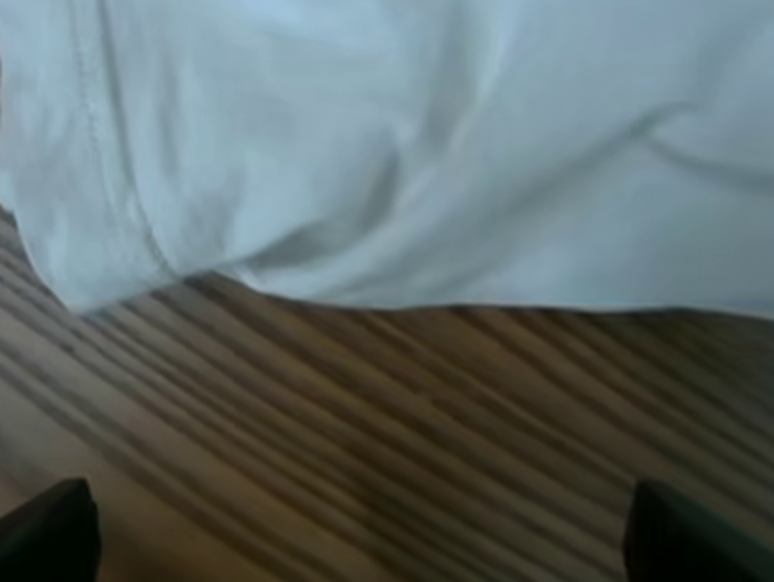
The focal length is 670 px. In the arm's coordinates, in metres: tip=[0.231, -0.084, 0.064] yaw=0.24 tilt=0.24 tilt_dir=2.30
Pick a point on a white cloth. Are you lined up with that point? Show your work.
White cloth: pixel (580, 106)
Where the gripper would land: (399, 330)
Error right in the image ≈ 0.041 m
Error up in the image ≈ 0.057 m
Image right, in the arm's axes = (cos(yaw), sin(yaw)) = (cos(0.24), sin(0.24)) = (0.971, 0.238)
Image up, in the arm's axes = (-sin(yaw), cos(yaw)) = (-0.238, 0.971)
Move = error right × image right + error up × image up = 0.041 × (0.971, 0.238) + 0.057 × (-0.238, 0.971) = (0.026, 0.065) m
Goal = tip + move = (0.231, -0.084) + (0.026, 0.065) = (0.257, -0.019) m
Length of the move = √(0.026² + 0.065²) = 0.070 m
Lined up (within 0.02 m)? 0.070 ≥ 0.02, so no
